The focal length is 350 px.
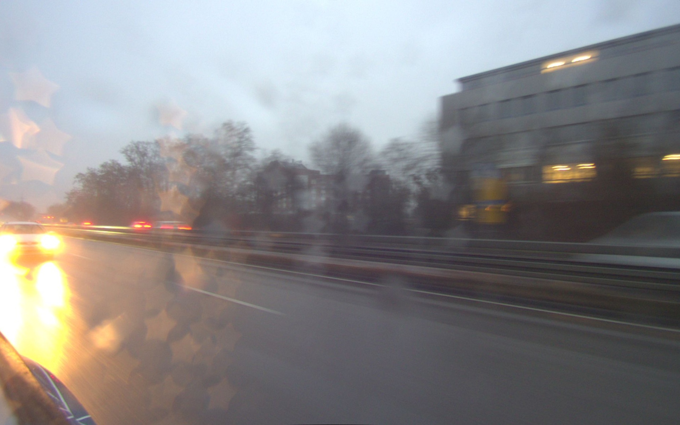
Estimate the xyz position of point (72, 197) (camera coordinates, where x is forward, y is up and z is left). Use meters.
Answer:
(3.75, 0.14, 2.78)

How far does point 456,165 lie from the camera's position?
97.2ft

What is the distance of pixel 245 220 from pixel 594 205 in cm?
3592

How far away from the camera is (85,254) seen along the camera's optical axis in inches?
642

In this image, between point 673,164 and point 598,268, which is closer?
point 598,268

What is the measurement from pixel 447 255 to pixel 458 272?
1.96ft

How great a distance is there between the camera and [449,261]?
8.55 meters

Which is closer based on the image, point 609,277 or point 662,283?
point 662,283

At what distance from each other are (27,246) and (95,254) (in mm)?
2470

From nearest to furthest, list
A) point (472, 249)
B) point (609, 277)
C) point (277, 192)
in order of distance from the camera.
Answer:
point (609, 277)
point (472, 249)
point (277, 192)

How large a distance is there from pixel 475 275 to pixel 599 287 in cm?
275

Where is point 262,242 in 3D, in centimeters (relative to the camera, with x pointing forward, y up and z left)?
(1515, -129, 310)

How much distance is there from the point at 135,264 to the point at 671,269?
1489 cm

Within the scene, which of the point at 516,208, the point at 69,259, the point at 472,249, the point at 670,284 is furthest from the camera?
the point at 516,208

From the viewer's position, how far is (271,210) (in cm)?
4134

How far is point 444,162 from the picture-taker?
1174 inches

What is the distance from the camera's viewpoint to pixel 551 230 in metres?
23.9

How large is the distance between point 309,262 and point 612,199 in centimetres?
1967

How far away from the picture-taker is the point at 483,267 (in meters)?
7.95

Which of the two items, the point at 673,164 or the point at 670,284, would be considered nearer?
the point at 670,284

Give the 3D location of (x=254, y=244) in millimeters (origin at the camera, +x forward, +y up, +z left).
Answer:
(14065, -1280, 3191)

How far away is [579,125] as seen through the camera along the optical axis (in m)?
37.8

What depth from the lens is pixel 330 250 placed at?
36.6 ft
